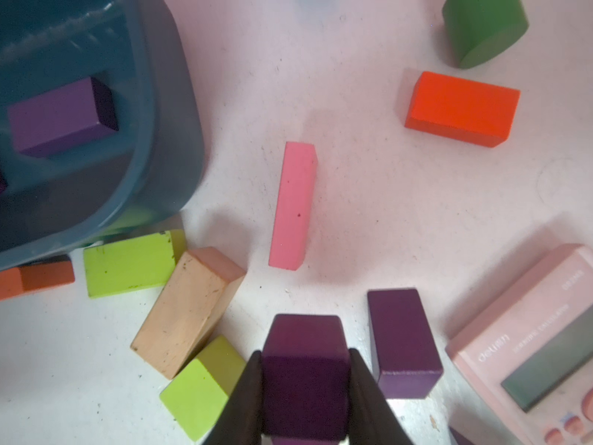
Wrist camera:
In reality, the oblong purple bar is 3.2 cm wide.
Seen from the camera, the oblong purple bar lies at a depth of 12.8 cm.
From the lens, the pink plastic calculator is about 12.3 cm away.
